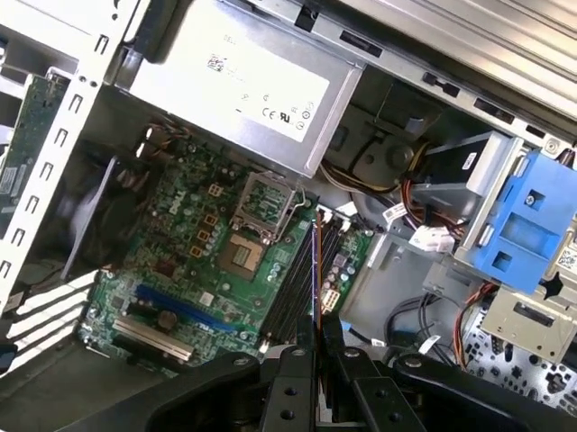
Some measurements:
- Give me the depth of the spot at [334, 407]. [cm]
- 11.3 cm
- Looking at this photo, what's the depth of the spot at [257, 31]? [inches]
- 8.7 in
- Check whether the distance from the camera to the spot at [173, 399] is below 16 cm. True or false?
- True
